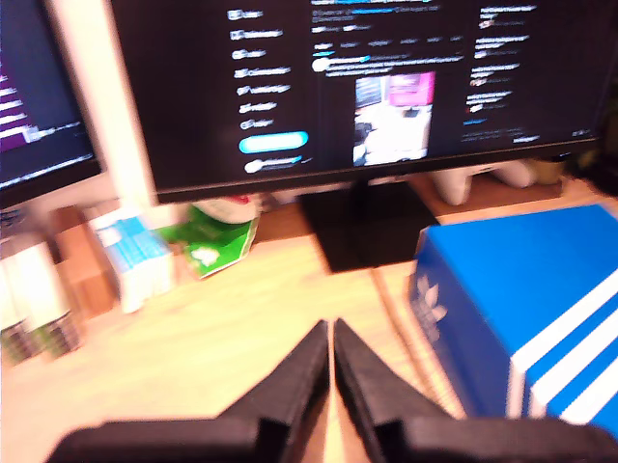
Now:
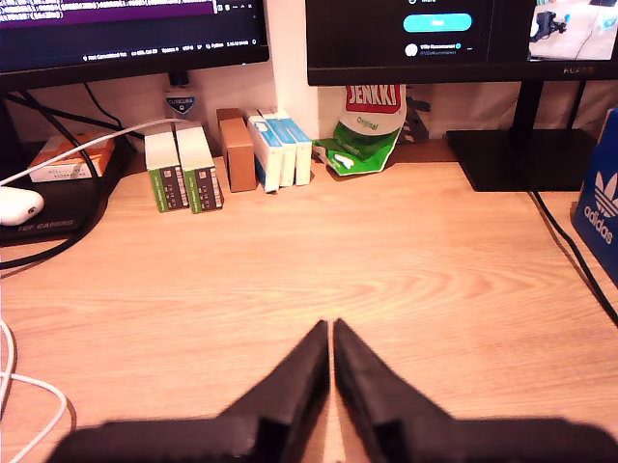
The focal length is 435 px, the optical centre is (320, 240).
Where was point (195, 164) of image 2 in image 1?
[41, 318]
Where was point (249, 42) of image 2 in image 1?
[75, 161]
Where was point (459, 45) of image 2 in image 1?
[296, 159]
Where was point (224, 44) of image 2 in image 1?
[45, 170]
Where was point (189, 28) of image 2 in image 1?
[3, 166]
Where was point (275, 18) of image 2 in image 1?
[102, 128]
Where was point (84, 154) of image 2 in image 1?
out of view
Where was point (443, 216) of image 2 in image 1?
[304, 315]
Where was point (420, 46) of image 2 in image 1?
[259, 163]
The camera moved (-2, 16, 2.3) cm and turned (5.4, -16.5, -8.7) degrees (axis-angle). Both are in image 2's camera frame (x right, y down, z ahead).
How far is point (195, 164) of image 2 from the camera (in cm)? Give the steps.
In image 1: (41, 318)
Lens distortion: small
Corrected for the turn = (41, 318) rotated by (-5.4, 16.5, 8.7) degrees = (181, 319)
Disparity in y = 319 - 164 = 155 px
Pixels from centre = 319 - 240 = 79 px
Depth = (focal length * move down - pixels from centre * move ahead) / disparity = (435 * 16 - 79 * 2.3) / 155 = (6960 - 181.7) / 155 = 6778.3 / 155 = 43.7 cm
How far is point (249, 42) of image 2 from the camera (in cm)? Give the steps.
In image 1: (75, 161)
Lens distortion: small
Corrected for the turn = (75, 161) rotated by (-5.4, 16.5, 8.7) degrees = (232, 186)
Disparity in y = 186 - 42 = 144 px
Pixels from centre = 186 - 240 = -54 px
Depth = (focal length * move down - pixels from centre * move ahead) / disparity = (435 * 16 - (-54) * 2.3) / 144 = (6960 - (-124.2)) / 144 = 7084.2 / 144 = 49.2 cm
